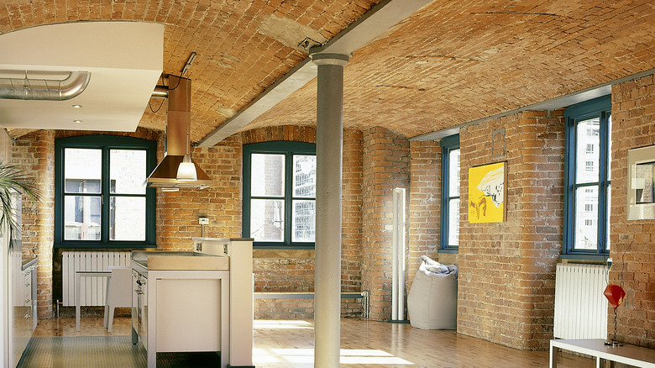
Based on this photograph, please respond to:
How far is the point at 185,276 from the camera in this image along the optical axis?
291 inches

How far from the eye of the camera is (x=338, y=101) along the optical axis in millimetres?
6148

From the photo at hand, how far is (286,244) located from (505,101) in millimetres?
5398

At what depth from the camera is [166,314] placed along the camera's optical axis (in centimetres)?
739

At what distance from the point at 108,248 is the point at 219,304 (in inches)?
231

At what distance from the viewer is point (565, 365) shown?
795 centimetres

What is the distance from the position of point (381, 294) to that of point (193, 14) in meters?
6.85

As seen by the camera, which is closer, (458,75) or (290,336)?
(458,75)

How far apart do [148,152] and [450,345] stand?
6.30 metres

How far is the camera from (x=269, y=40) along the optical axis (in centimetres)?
695

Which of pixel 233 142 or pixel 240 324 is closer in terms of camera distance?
pixel 240 324

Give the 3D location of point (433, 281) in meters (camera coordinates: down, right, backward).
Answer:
(1.40, 1.54, -11.20)

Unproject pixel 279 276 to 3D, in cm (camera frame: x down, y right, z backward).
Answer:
(155, -81, -1300)

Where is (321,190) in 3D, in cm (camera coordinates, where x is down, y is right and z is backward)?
(5, -5, -611)

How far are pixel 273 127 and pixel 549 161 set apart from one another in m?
5.47

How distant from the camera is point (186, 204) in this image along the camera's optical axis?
12750 mm

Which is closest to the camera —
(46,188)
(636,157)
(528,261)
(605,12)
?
(605,12)

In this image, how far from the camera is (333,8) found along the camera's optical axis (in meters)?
5.56

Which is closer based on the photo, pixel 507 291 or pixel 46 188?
pixel 507 291

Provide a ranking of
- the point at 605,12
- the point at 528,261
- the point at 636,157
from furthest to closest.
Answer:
the point at 528,261 → the point at 636,157 → the point at 605,12

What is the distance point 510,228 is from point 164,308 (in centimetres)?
428

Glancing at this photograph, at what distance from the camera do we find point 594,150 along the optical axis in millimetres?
8555

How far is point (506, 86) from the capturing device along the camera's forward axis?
27.2ft
